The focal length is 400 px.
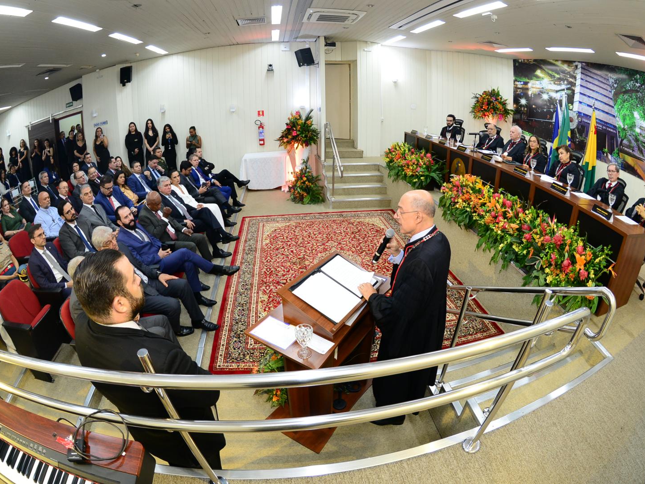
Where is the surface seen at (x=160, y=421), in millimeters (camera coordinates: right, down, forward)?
(-476, 525, 1169)

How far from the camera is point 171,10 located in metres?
5.33

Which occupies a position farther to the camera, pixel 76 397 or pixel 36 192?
pixel 36 192

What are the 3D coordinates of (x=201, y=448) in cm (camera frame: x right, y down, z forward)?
(-50, 86, 166)

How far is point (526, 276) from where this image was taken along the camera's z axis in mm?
3772

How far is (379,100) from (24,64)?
7.33m

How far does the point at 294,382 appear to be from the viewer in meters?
1.12

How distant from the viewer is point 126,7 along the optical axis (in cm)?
476

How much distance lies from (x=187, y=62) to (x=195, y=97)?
83 cm

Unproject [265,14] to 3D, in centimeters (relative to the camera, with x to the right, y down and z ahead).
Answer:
(-94, -376, 661)

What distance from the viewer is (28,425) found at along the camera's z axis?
4.58 ft

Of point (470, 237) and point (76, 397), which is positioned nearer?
point (76, 397)

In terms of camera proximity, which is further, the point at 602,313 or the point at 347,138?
the point at 347,138

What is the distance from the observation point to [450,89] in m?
11.2

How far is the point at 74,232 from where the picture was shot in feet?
14.2

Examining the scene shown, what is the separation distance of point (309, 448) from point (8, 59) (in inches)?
283

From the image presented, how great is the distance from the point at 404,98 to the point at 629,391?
957 centimetres

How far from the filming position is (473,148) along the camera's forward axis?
22.2 ft

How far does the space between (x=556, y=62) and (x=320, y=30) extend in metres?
5.92

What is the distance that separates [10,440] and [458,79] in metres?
12.1

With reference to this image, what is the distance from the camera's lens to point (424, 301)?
2.20 metres

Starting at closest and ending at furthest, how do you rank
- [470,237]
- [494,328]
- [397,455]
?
[397,455]
[494,328]
[470,237]

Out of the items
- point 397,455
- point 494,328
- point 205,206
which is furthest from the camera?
point 205,206
